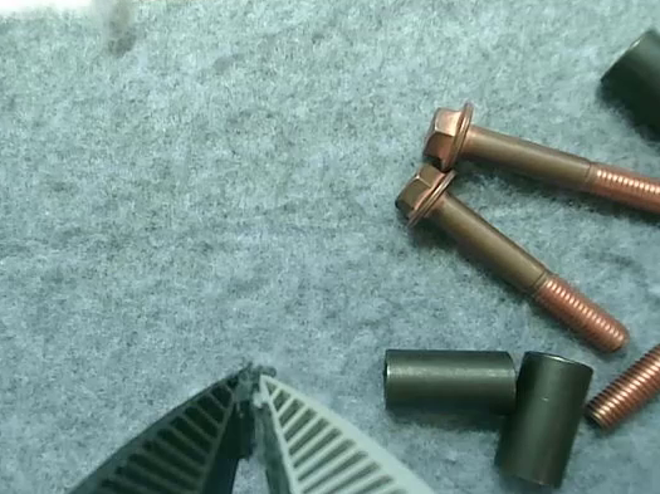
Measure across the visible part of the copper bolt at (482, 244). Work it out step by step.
Physical size: about 7.1 cm
Endpoints: (411, 180), (596, 347)
Apparent size = sqrt((596 - 411)^2 + (347 - 180)^2) = 249 px
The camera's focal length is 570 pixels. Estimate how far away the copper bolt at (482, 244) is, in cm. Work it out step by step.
Depth = focal length * physical size / apparent size = 570 * 7.1 / 249 = 16.3 cm
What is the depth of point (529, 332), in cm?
16.7
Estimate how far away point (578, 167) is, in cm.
16.1
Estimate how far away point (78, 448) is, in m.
0.181
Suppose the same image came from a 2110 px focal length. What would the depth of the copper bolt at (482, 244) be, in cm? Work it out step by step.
Depth = focal length * physical size / apparent size = 2110 * 7.1 / 249 = 60.2 cm
